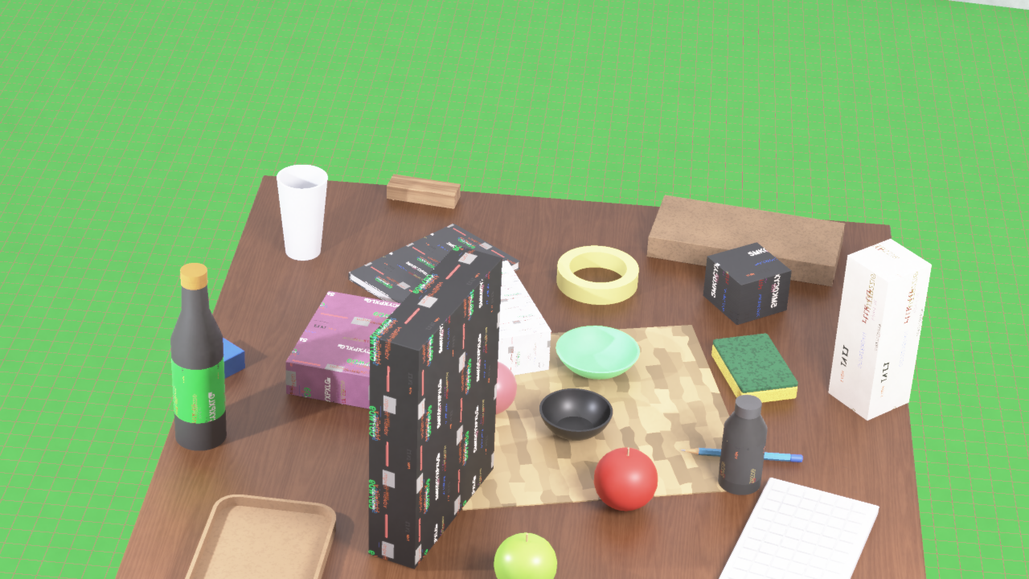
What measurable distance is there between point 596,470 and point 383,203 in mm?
713

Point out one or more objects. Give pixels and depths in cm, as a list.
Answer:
- bowl [575, 413]: 270.6 cm
- sponge [754, 367]: 277.4 cm

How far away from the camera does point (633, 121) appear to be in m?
4.828

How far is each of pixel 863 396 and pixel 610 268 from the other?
1.419ft

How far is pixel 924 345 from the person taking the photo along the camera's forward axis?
4143 mm

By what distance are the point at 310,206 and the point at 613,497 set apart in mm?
652

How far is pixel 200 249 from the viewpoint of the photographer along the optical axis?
14.178 ft

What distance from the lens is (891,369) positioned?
8.889ft

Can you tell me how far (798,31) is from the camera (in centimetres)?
522.7

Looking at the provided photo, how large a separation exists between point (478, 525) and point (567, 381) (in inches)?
11.98

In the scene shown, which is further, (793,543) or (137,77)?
(137,77)

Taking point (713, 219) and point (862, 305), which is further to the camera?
point (713, 219)

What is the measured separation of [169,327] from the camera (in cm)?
409.3

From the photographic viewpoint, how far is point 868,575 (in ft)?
8.153

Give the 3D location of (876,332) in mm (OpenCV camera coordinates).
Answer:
(429, 51, 2666)

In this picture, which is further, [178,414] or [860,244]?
[860,244]

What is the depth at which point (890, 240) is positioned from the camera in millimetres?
2699

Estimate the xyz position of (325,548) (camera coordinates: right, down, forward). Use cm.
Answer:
(-20.7, 28.4, 246.1)
